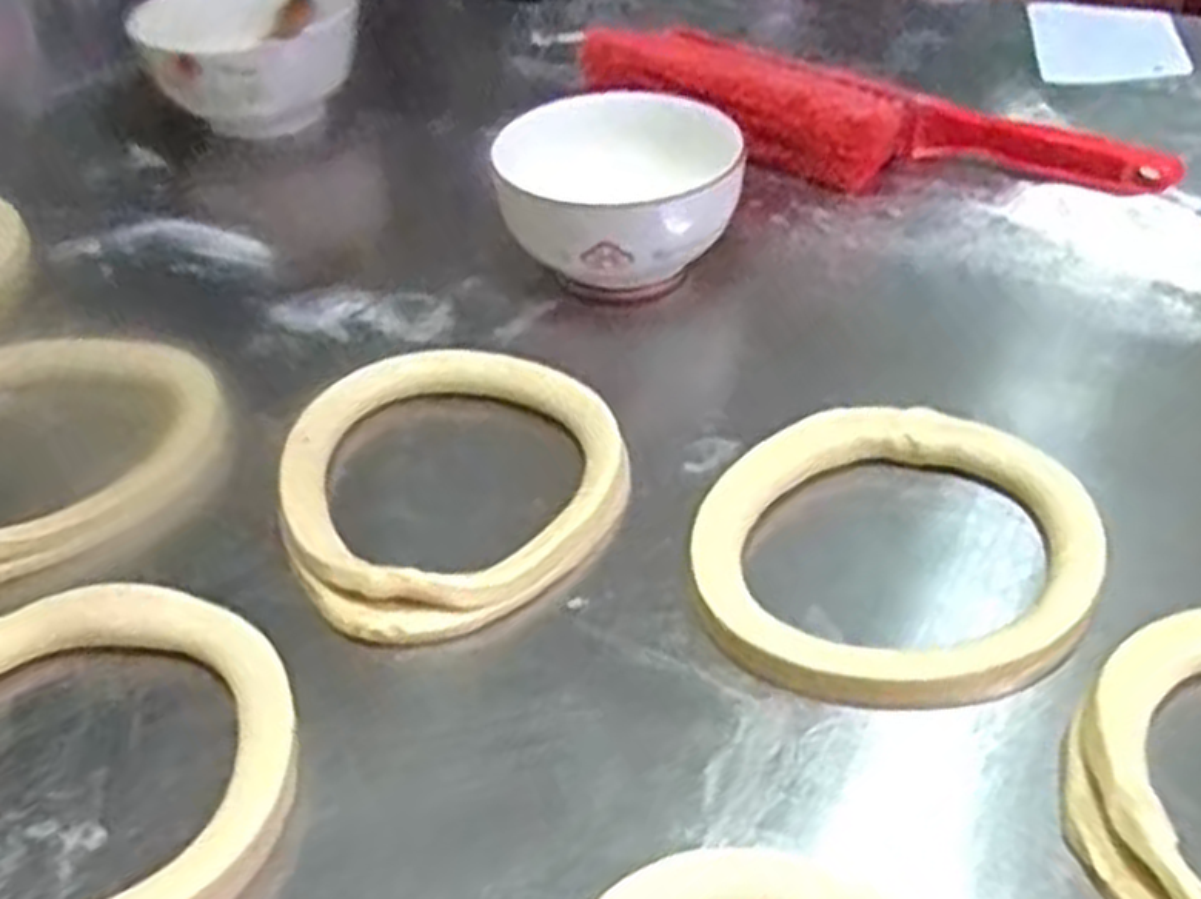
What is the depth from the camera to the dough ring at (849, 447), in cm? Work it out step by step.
Edges: (689, 556), (1106, 556)
Physical size across the view ≈ 16.8 cm
Size in pixels = 1106 - 689 = 417 px
Focal length ≈ 1200 px
Distance = focal length × physical size / size in pixels = 1200 × 16.8 / 417 = 48.3 cm
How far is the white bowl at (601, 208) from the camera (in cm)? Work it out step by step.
Edges: (492, 181), (744, 181)
Physical size across the view ≈ 13.9 cm
Size in pixels = 744 - 492 = 252 px
Distance = focal length × physical size / size in pixels = 1200 × 13.9 / 252 = 66.2 cm
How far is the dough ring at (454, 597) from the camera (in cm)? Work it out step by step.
Edges: (278, 497), (629, 497)
Physical size across the view ≈ 15.5 cm
Size in pixels = 629 - 278 = 351 px
Distance = focal length × physical size / size in pixels = 1200 × 15.5 / 351 = 53.0 cm
